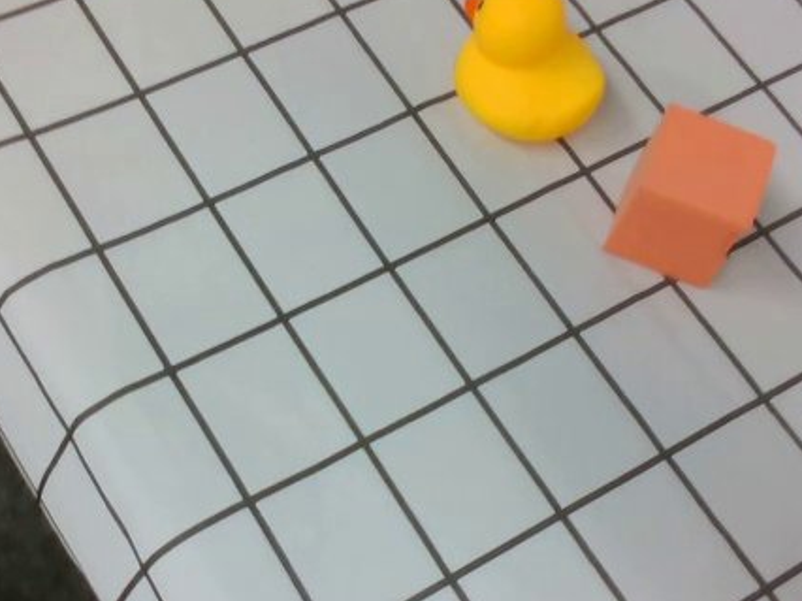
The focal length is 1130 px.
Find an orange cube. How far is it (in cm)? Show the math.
Pixel: (689, 191)
Edges: (661, 274), (724, 123)
Size in pixels = sqrt((724 - 661)**2 + (274 - 123)**2) = 164 px
Real size ~ 5.1 cm
Distance from the camera = focal length * real size / size in pixels = 1130 * 5.1 / 164 = 35.1 cm
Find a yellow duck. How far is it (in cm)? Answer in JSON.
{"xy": [529, 68], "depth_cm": 37.9}
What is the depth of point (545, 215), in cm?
38.8
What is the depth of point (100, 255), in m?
0.368
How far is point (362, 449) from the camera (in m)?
0.350
